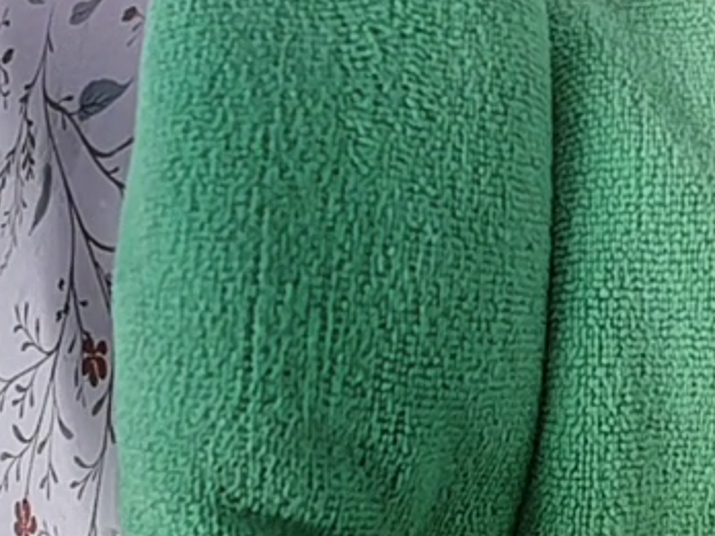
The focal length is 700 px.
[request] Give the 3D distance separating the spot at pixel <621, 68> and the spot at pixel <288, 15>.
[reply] roughly 0.054 m
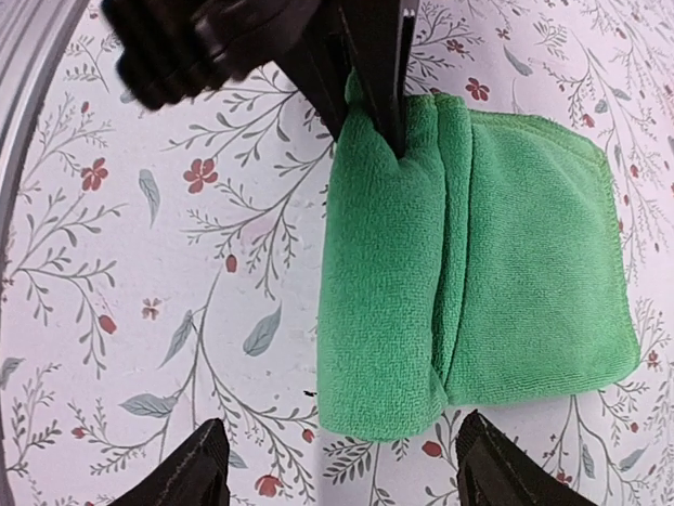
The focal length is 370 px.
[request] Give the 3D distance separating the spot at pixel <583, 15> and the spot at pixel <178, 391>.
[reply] roughly 0.425 m
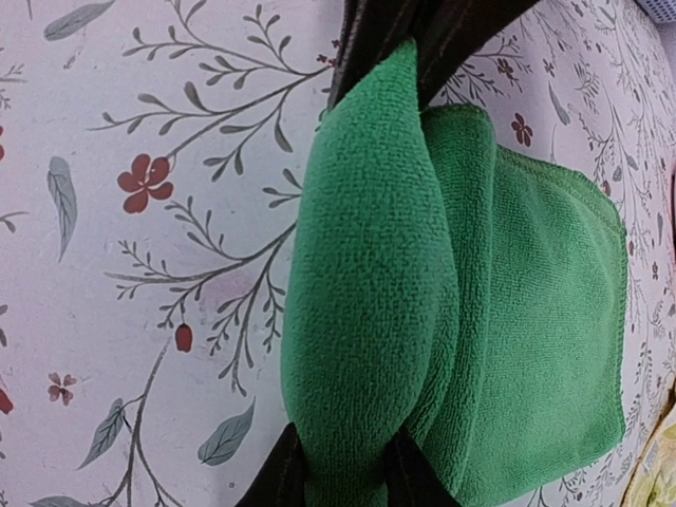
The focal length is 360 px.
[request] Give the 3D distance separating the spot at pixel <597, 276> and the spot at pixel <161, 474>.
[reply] roughly 0.204 m
